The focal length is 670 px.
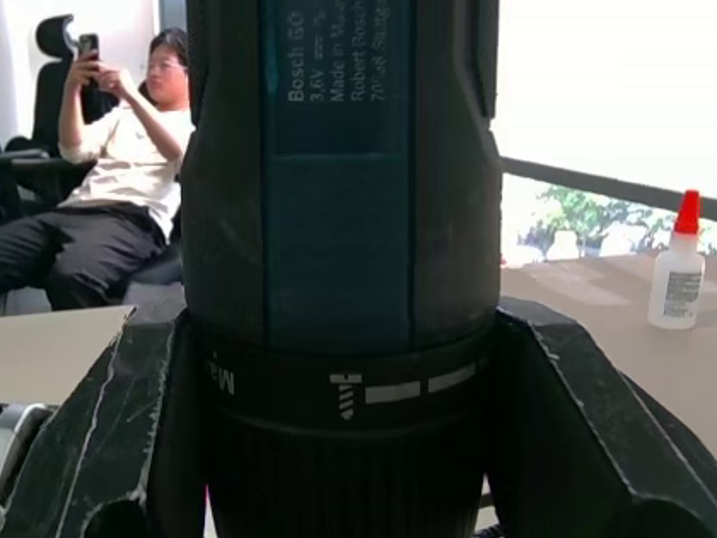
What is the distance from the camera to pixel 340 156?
2.64 inches

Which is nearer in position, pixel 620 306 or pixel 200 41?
pixel 200 41

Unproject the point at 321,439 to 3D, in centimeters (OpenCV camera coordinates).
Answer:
(-0.4, 1.8, 7.3)

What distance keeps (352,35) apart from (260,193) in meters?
0.018

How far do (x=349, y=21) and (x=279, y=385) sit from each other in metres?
0.038

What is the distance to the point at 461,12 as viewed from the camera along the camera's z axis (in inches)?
2.58

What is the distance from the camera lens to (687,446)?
0.213 feet

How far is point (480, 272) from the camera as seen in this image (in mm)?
74

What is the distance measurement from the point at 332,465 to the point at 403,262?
0.024 metres

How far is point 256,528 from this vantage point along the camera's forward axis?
0.268 ft

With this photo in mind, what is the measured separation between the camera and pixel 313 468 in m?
0.075

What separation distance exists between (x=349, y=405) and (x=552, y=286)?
2.206ft

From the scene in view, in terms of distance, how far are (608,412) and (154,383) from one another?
0.144 ft

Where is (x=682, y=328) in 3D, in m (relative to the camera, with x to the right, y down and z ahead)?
(0.284, 0.052, 0.621)

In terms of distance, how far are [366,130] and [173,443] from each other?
0.036m

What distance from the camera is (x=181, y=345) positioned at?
76mm

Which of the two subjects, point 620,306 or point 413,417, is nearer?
point 413,417

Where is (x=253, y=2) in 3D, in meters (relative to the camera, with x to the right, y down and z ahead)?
(-0.010, -0.026, 0.064)

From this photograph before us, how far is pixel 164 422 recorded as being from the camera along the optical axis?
63 millimetres

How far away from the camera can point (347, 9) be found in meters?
0.064
